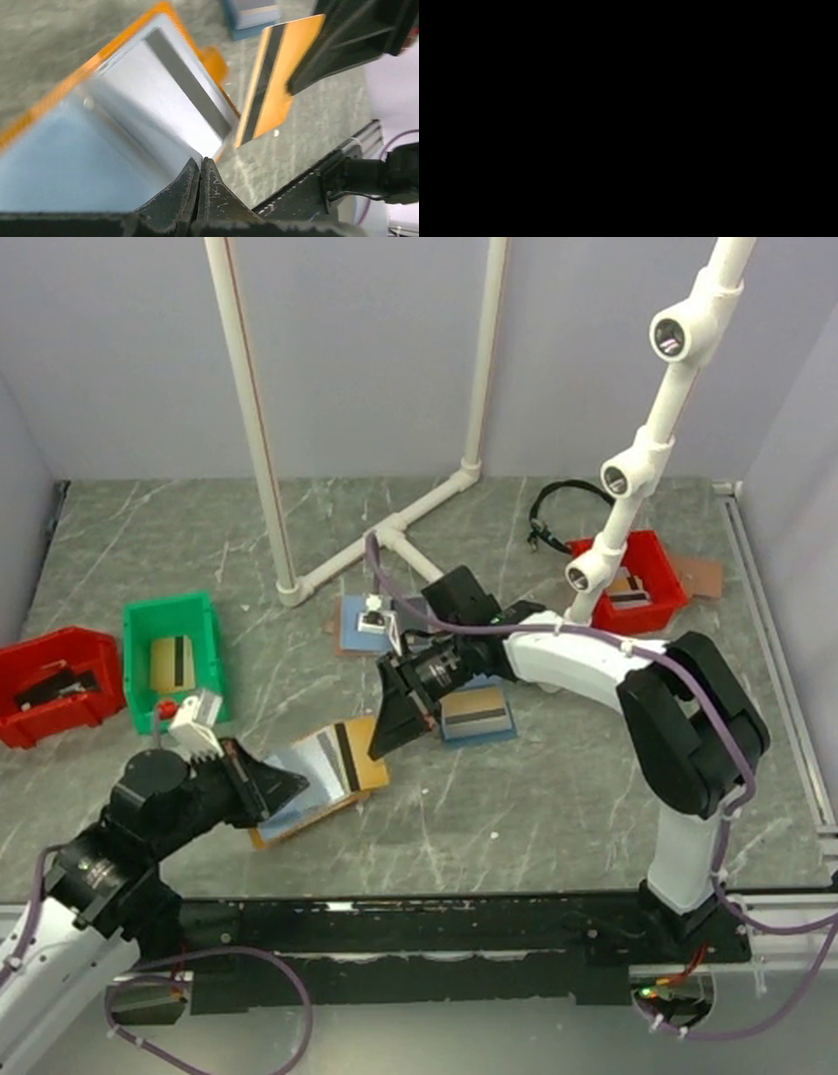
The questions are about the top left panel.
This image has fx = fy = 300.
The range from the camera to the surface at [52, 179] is 145 mm.
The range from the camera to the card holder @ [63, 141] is 143 mm.
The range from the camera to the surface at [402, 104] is 698 mm.
